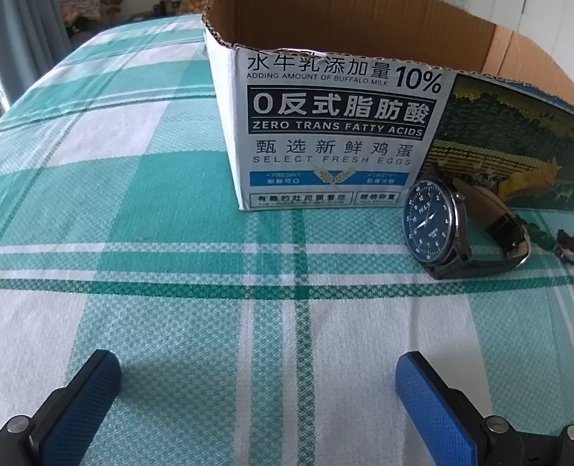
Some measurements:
- How far is the spot at (x=227, y=235) from me, looking through this camera in millimeters? Return JSON.
- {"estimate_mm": 146}
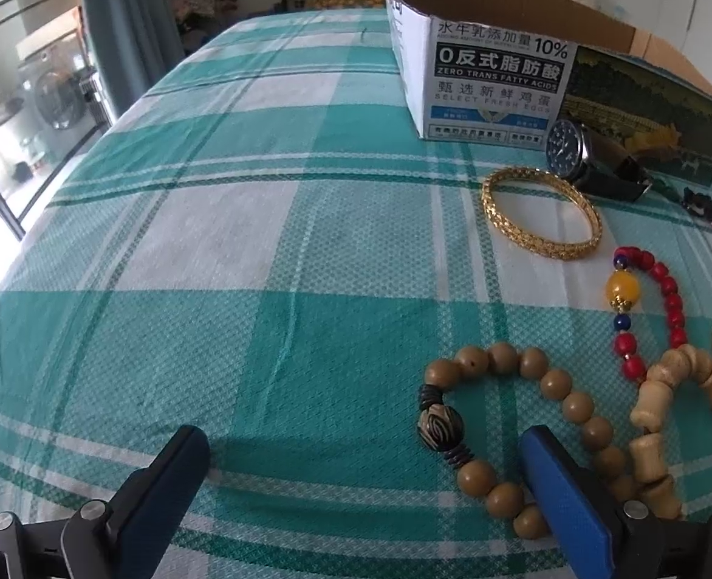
- How far is the spot at (x=470, y=61) from me, looking through this camera in millimeters? Return JSON.
- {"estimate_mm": 173}
